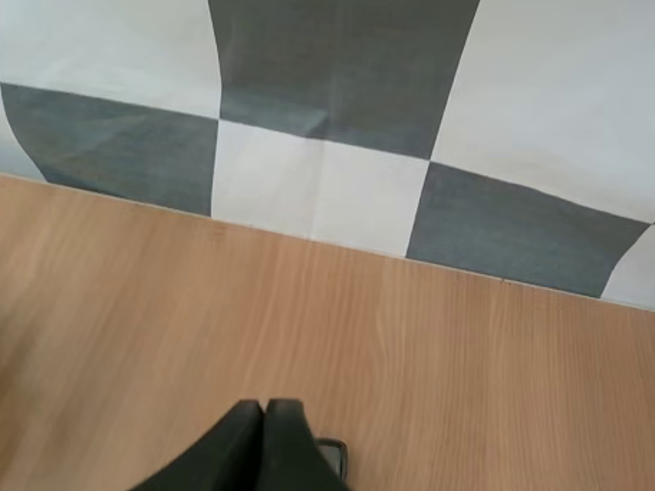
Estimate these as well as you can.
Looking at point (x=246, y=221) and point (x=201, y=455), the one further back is point (x=246, y=221).
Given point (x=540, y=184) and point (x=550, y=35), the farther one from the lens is point (x=540, y=184).
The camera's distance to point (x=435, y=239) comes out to 43.0 cm.
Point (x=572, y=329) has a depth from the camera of 41.3 cm.
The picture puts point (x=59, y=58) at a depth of 39.2 cm.
